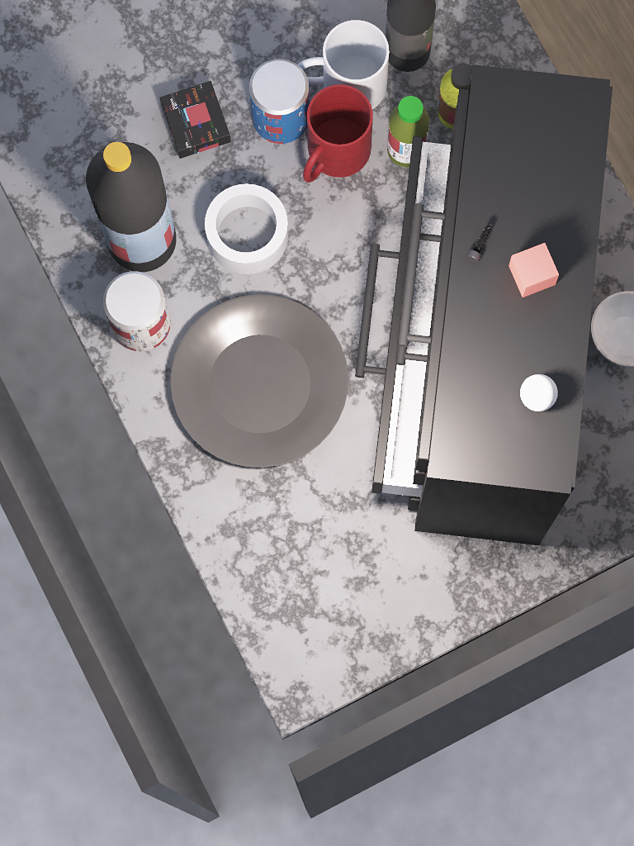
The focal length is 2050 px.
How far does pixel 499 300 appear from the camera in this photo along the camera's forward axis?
2.227m

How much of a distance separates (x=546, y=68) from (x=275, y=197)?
400mm

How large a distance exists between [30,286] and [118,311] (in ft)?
3.017

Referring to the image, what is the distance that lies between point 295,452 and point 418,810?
87.6cm

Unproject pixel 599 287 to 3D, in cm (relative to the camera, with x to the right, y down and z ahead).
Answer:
(35.7, -17.0, 258.7)

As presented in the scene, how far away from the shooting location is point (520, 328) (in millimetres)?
2220

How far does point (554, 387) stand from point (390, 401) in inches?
10.78

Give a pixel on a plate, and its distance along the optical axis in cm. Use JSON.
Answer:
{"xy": [259, 381], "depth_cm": 256.0}

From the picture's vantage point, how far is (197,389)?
100.51 inches

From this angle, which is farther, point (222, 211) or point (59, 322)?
point (59, 322)

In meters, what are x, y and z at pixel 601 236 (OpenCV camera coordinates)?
(0.361, -0.236, 2.602)

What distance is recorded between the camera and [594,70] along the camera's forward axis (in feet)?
10.242

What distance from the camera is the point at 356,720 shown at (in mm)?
3199

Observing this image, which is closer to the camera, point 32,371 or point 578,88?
point 578,88

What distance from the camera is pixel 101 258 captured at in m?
2.601

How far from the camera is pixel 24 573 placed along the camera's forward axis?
10.675ft

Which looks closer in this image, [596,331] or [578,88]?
[578,88]

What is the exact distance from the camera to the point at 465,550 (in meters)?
2.516

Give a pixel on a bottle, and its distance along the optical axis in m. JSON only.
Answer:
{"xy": [406, 128], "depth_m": 2.511}
